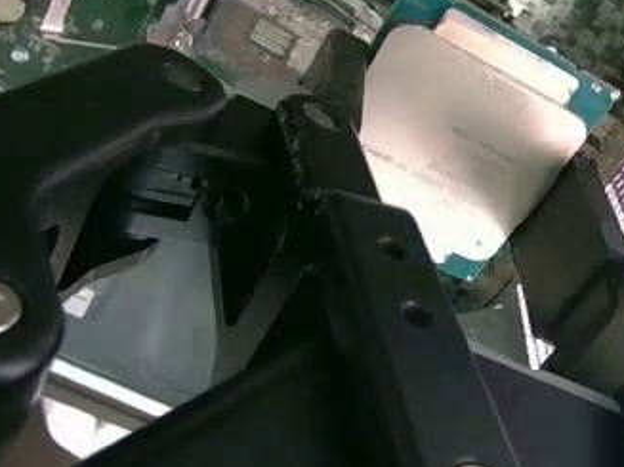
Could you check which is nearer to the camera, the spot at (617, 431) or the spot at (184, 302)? The spot at (617, 431).
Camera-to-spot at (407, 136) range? Approximately 14.0 cm.
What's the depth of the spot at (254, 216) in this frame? Approximately 10.8 cm.
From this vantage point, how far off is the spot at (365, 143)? Approximately 14.2 cm.
